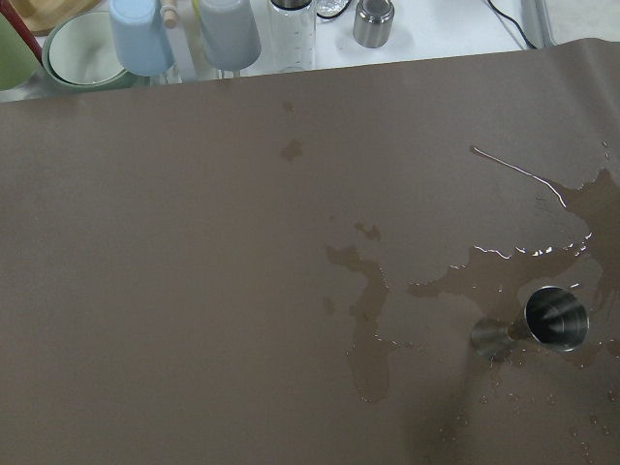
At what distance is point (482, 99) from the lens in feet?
1.764

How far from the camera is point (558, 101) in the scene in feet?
1.769

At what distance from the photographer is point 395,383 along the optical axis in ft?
1.374

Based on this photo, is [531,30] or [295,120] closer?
[295,120]

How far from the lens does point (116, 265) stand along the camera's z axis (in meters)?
0.453

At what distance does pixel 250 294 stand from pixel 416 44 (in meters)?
0.491

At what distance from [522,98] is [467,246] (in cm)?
21.0

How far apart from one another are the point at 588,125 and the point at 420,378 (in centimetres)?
36.1

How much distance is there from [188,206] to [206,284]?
8.9 cm

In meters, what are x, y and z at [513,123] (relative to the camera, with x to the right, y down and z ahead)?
(0.238, -0.130, 0.526)

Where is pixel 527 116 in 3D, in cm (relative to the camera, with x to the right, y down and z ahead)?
(25.6, -13.9, 53.0)

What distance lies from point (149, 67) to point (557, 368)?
562 mm

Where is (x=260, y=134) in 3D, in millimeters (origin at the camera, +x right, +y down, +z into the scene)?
(-57, -115, 512)

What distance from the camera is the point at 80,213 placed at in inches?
18.60

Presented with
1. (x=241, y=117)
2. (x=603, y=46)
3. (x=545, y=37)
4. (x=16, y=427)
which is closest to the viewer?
(x=16, y=427)

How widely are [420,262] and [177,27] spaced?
36.8 cm

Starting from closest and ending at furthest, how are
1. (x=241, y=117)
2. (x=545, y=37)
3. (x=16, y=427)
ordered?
(x=16, y=427) → (x=241, y=117) → (x=545, y=37)

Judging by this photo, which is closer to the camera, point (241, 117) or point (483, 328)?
point (483, 328)

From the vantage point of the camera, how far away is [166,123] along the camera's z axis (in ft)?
1.688

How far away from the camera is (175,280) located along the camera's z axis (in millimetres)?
449

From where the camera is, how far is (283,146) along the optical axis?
1.666ft

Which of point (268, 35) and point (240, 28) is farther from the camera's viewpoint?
point (268, 35)

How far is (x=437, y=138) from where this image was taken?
1.696ft
